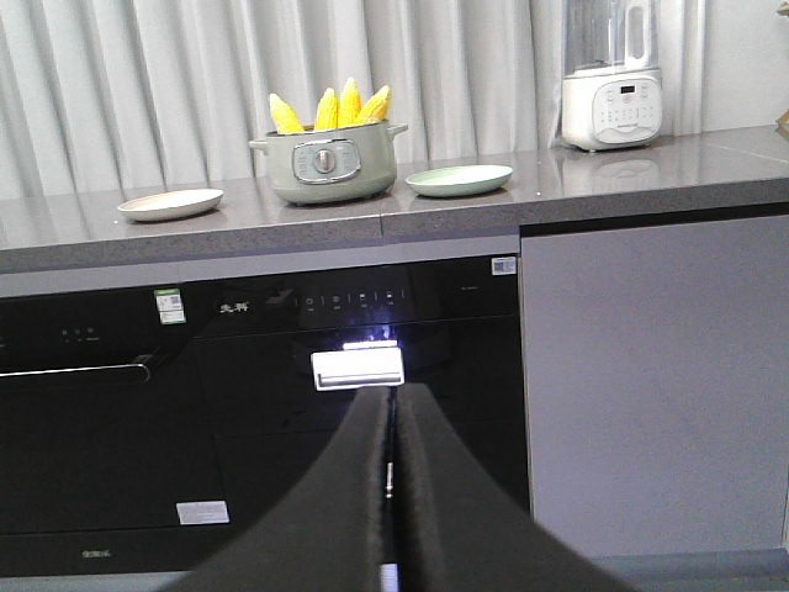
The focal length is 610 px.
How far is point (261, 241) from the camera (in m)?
1.046
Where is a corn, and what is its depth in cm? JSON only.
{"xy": [286, 120], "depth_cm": 129.5}
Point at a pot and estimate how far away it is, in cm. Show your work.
Location: (347, 163)
Opposite edges: (327, 130), (335, 199)
Size in pixels = √((335 − 327)² + (199 − 130)²) = 69 px
Actual size ≈ 13.0 cm
Depth = focal length × actual size ÷ size in pixels = 610 × 13.0 ÷ 69 = 114.9 cm
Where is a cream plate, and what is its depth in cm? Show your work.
Location: (453, 181)
Opposite edges: (410, 185), (509, 176)
Size in pixels = √((509 − 410)² + (185 − 176)²) = 99 px
Actual size ≈ 18.6 cm
Depth = focal length × actual size ÷ size in pixels = 610 × 18.6 ÷ 99 = 114.6 cm
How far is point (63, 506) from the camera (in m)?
1.245
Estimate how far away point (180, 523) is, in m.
1.248
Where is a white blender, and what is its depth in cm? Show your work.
Location: (612, 104)
Opposite edges: (564, 75), (660, 75)
Size in pixels = 660 − 564 = 96 px
Actual size ≈ 20.7 cm
Depth = focal length × actual size ÷ size in pixels = 610 × 20.7 ÷ 96 = 131.5 cm
